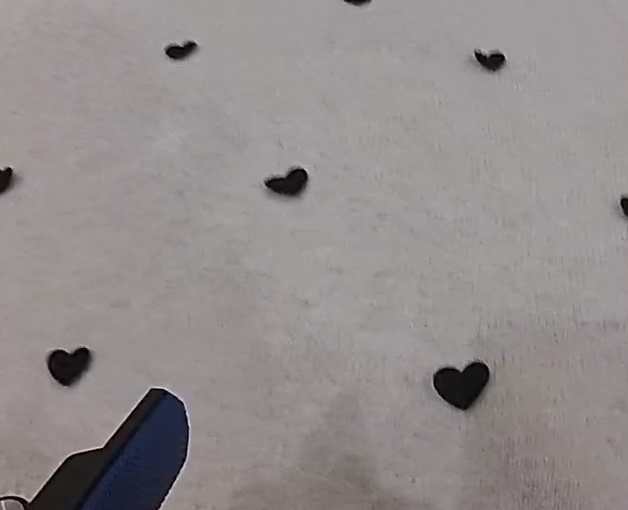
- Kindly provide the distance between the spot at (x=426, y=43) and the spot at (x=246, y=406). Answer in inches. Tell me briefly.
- Measured point to point, the spot at (x=426, y=43) and the spot at (x=246, y=406) are 9.2 in apart.
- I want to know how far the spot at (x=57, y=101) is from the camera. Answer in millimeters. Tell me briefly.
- The distance between the lens and the spot at (x=57, y=101) is 327 mm.
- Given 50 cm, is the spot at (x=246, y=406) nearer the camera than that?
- yes
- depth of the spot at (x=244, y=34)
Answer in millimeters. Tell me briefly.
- In this image, the depth of the spot at (x=244, y=34) is roughly 342 mm.
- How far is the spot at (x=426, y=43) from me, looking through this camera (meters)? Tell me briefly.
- Measured from the camera, the spot at (x=426, y=43) is 0.320 m away.
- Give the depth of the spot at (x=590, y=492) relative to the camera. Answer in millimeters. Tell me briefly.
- In camera coordinates, the spot at (x=590, y=492) has a depth of 162 mm.
